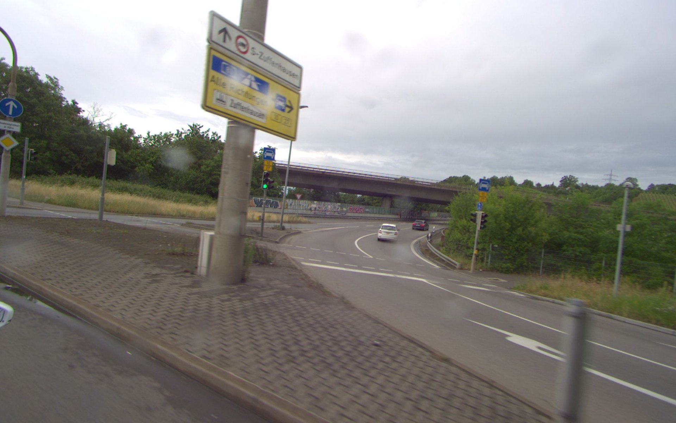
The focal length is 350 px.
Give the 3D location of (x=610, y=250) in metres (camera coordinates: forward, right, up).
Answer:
(18.95, 14.80, -1.54)

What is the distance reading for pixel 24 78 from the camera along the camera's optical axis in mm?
36817

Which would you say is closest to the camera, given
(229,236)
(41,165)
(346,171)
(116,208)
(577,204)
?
(229,236)

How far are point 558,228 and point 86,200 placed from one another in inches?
1084

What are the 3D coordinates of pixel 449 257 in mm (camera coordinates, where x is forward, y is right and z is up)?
(22238, 7031, -2234)

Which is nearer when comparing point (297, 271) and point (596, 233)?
point (297, 271)

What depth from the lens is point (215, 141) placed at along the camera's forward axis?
55.2m

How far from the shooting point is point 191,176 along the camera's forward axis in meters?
42.7

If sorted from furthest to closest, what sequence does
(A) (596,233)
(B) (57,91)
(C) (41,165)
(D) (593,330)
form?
(B) (57,91)
(C) (41,165)
(A) (596,233)
(D) (593,330)

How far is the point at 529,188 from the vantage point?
1846cm

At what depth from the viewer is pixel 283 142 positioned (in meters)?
17.6

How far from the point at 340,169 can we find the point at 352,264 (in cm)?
6649

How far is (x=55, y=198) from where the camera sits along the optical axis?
71.2 ft

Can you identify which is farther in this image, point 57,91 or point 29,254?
point 57,91

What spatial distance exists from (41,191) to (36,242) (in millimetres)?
19949

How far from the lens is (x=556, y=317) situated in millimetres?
8836

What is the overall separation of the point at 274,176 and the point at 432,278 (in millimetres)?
49882

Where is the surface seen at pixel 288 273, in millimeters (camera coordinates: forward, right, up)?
(8442, -1238, -1218)

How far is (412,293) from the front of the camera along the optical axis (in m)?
9.01

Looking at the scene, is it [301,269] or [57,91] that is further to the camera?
[57,91]

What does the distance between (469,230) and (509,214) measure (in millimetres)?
3553

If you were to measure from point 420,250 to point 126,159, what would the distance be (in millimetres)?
35928

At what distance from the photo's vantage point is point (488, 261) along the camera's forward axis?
18.5 m
